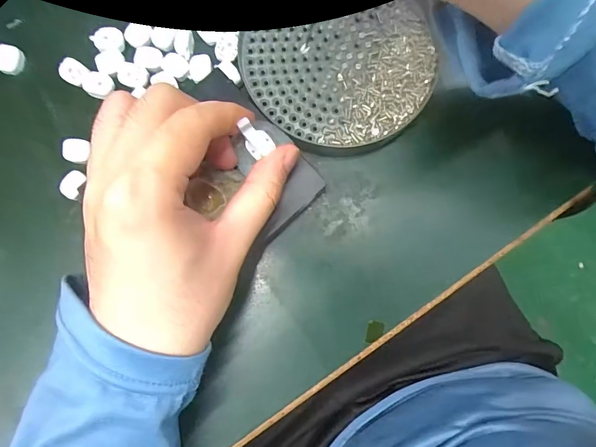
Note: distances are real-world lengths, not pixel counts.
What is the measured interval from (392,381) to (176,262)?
30.6cm

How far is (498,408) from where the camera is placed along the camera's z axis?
324mm

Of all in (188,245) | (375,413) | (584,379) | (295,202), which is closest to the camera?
(188,245)

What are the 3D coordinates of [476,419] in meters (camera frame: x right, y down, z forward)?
(0.140, 0.154, 0.311)

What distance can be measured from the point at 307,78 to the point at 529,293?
0.990 m

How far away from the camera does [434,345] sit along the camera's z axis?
0.382 meters

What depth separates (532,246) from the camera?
99.4cm

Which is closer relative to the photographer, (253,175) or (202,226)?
(202,226)

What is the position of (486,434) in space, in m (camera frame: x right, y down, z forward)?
(0.140, 0.156, 0.293)

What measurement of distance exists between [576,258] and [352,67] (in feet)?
3.384

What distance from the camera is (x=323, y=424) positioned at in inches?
15.27

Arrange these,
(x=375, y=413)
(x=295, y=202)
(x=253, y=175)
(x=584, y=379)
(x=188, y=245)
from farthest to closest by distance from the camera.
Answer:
1. (x=584, y=379)
2. (x=375, y=413)
3. (x=295, y=202)
4. (x=253, y=175)
5. (x=188, y=245)

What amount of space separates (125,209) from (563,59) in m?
0.160

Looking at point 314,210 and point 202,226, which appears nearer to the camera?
point 202,226

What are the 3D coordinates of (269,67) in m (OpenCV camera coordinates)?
(-0.017, -0.092, 0.234)

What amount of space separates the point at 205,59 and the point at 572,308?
1113 millimetres

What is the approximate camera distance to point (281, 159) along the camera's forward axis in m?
0.190

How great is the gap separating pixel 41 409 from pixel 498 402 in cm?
32.9

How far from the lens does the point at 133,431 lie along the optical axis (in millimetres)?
163

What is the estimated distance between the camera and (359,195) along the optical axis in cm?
23.9

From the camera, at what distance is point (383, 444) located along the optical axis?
326 millimetres

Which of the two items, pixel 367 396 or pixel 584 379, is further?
pixel 584 379

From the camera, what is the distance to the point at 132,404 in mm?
162
